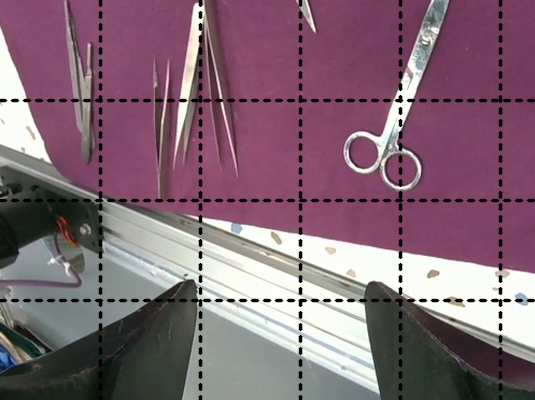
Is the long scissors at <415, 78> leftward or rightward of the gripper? Right
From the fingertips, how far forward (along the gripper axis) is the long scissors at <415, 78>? 13.8 centimeters
